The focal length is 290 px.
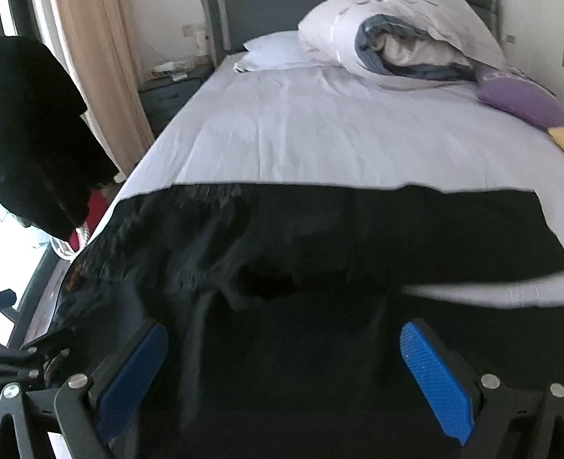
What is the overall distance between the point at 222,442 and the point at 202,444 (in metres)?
0.019

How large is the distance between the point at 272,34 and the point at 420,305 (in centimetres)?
163.6

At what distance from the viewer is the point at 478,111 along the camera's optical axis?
2.215 ft

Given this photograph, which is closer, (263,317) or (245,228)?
(263,317)

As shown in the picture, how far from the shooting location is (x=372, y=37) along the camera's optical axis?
69.8 cm

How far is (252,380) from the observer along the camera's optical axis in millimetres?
233

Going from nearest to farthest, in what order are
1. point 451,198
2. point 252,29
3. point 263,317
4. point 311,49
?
point 263,317 < point 451,198 < point 311,49 < point 252,29

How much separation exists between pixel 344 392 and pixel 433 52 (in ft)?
3.462

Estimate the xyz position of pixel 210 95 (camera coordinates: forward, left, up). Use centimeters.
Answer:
(92.9, 25.8, 48.6)

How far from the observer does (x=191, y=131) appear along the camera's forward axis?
70.3cm

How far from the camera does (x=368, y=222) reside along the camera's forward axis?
0.357 m

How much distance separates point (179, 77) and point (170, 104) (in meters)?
0.196

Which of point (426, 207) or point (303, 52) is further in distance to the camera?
point (303, 52)

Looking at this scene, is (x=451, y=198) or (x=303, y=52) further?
(x=303, y=52)

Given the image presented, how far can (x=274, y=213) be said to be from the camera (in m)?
0.389

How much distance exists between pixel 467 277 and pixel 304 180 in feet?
1.021

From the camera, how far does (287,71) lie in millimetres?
1059

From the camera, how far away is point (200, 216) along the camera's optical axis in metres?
0.393

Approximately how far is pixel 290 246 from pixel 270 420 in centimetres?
19.7

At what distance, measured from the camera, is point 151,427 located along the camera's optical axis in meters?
0.196

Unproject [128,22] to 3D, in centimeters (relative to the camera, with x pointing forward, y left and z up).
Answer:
(150.0, 117.3, 158.6)

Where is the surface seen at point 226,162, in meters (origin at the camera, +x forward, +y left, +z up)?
(0.560, 0.112, 0.136)

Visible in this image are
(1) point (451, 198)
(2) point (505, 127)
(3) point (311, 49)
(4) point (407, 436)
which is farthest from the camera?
(3) point (311, 49)
